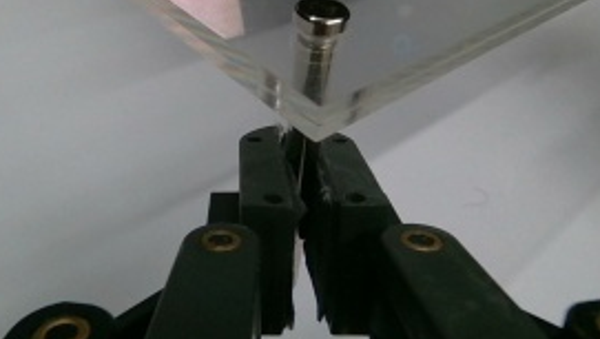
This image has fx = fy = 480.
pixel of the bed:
not in this picture
